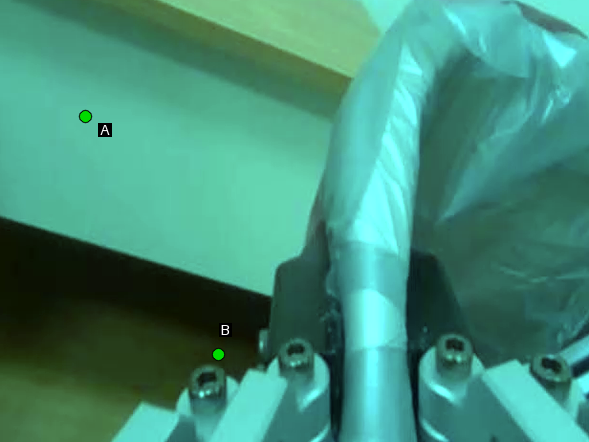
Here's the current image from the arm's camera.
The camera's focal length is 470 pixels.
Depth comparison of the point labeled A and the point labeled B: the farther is the point labeled B.
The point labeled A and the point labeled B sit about 366 mm from each other.
